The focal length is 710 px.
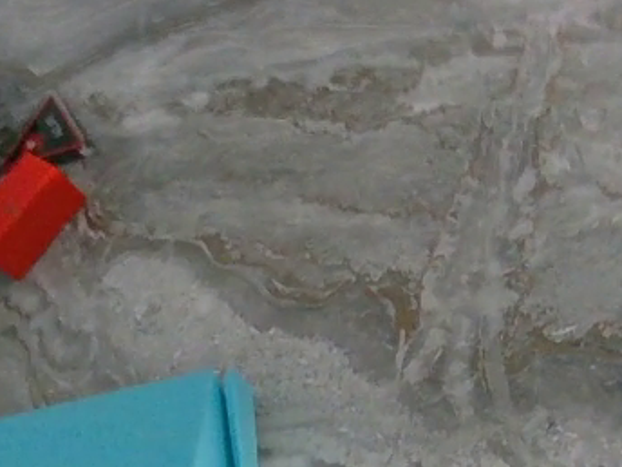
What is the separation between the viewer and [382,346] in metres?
0.293

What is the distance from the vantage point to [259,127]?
0.385 meters

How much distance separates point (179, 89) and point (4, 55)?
16.6cm

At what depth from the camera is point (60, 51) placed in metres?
0.483

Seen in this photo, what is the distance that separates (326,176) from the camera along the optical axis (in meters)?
0.352

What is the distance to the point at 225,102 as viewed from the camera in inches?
15.89

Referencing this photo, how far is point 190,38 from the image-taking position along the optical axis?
17.51 inches

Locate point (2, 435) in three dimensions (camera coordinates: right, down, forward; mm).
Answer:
(-129, 84, 284)

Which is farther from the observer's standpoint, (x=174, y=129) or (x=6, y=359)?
(x=174, y=129)

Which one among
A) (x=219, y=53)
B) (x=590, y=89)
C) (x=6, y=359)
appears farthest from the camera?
(x=219, y=53)

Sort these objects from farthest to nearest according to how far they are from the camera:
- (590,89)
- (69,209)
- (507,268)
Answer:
(69,209) → (590,89) → (507,268)

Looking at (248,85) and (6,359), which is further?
(248,85)

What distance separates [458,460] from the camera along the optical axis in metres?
0.258

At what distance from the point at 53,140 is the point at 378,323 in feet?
0.783

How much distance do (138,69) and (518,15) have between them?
225 millimetres

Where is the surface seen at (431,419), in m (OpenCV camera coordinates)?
(0.047, 0.072, 0.270)

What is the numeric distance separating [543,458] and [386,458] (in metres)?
0.058

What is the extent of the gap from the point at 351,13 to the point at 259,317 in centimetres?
19.0

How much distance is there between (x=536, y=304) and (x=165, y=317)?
6.68 inches

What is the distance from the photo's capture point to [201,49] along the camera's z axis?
43.6 cm

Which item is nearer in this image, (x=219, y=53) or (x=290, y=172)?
(x=290, y=172)

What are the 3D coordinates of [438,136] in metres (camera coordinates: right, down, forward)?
(0.060, -0.045, 0.343)

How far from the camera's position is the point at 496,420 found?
0.262m
